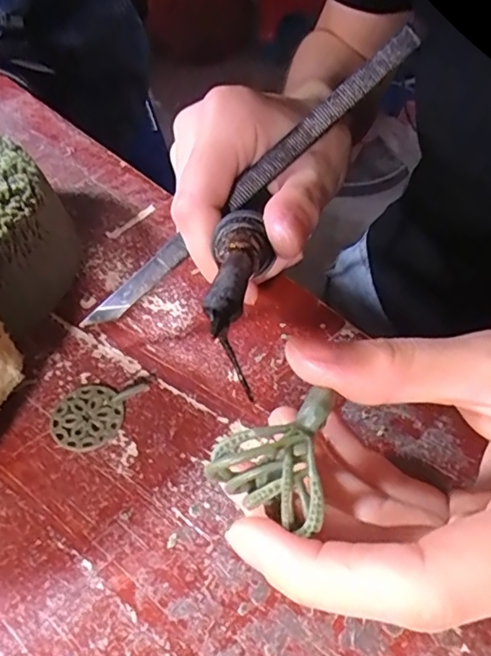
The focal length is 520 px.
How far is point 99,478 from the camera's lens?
178 millimetres

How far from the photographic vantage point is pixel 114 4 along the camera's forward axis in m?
0.66

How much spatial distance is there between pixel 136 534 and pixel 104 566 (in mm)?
13

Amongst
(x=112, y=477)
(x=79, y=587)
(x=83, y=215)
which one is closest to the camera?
(x=79, y=587)

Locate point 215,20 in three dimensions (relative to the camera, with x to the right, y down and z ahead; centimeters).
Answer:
(-11.2, -114.5, 195.0)

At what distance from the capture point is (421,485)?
0.15 metres

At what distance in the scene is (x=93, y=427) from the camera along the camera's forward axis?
0.19m

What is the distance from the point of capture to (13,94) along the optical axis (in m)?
0.34

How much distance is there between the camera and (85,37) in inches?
24.40

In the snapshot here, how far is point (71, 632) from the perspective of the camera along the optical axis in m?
0.15

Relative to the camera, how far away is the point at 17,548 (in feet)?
0.54

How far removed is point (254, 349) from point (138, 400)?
49mm

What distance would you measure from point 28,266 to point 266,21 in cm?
190.5

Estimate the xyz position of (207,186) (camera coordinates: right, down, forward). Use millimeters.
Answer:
(-13, -49, 181)

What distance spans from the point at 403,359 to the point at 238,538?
0.06m

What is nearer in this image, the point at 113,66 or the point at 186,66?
the point at 113,66

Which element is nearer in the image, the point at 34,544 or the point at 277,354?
the point at 34,544

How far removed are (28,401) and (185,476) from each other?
69 mm

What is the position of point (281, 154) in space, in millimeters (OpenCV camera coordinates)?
(13, -65, 196)

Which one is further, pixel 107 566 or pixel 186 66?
pixel 186 66

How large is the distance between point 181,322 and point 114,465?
0.07 m

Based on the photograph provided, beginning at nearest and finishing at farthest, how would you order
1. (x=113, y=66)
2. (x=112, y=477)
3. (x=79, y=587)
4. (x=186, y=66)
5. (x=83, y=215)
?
(x=79, y=587) → (x=112, y=477) → (x=83, y=215) → (x=113, y=66) → (x=186, y=66)

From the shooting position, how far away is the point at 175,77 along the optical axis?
6.265ft
